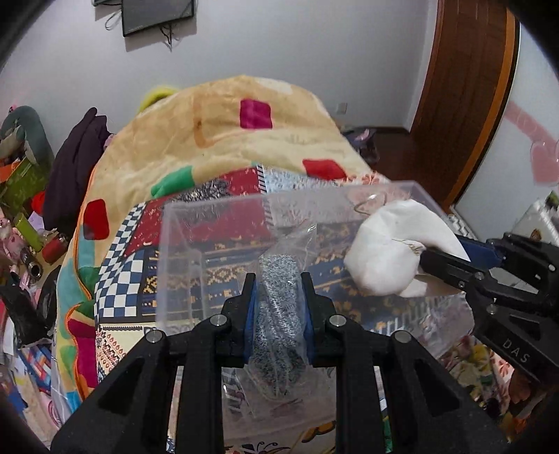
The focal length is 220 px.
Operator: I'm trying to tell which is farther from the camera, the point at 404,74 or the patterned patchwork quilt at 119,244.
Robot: The point at 404,74
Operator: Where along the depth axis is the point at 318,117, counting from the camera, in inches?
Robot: About 22.4 inches
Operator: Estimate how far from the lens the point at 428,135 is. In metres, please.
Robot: About 1.539 metres
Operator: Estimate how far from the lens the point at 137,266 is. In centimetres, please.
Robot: About 19.6 centimetres
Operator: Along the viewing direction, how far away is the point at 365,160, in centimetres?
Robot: About 134.4 centimetres
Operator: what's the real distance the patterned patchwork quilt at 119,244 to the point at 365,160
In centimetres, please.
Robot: About 144.7 centimetres
